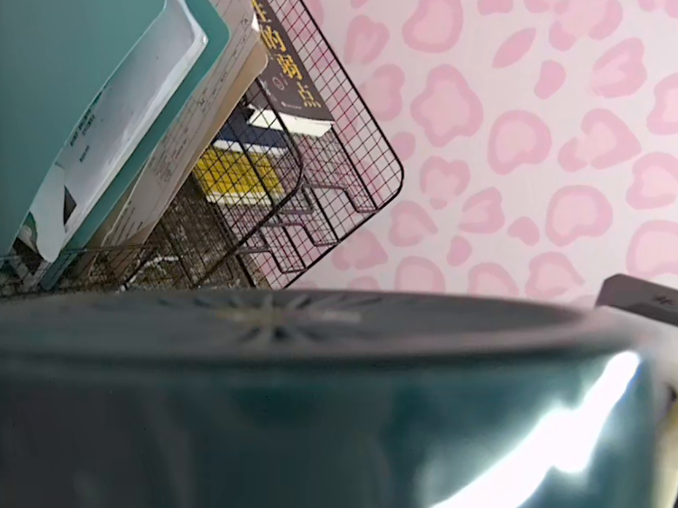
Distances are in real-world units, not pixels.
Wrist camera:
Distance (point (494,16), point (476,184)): 18.0 cm.
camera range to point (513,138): 76.3 cm.
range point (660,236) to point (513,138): 19.8 cm.
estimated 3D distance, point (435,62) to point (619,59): 20.1 cm.
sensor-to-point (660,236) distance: 73.0 cm.
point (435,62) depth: 77.7 cm.
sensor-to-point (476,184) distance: 78.9 cm.
